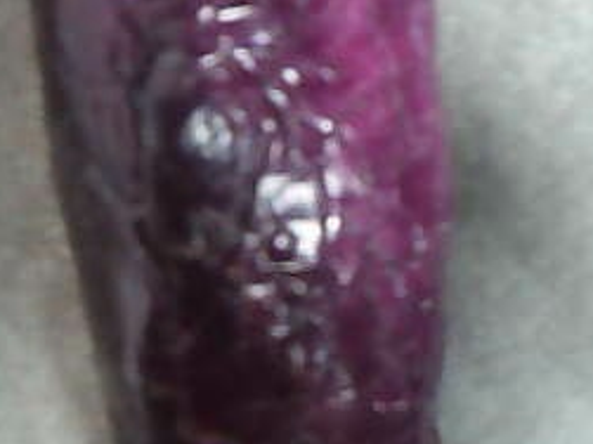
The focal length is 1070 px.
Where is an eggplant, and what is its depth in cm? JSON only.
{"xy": [239, 20], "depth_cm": 9.8}
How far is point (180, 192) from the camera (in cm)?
10.2
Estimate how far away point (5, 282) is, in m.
0.136
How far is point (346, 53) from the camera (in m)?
0.101
